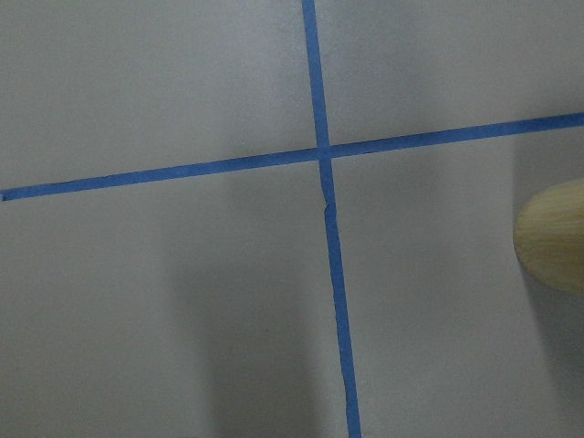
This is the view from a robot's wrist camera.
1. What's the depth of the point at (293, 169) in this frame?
~34.6 cm.
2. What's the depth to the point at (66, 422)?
~36.7 cm.
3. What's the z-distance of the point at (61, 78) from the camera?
~36.9 cm.
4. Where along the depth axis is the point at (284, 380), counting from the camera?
~34.6 cm.
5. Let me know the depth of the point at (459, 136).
~33.1 cm.
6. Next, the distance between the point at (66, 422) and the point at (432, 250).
~34.6 cm.
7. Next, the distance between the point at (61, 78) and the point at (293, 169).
~22.1 cm.
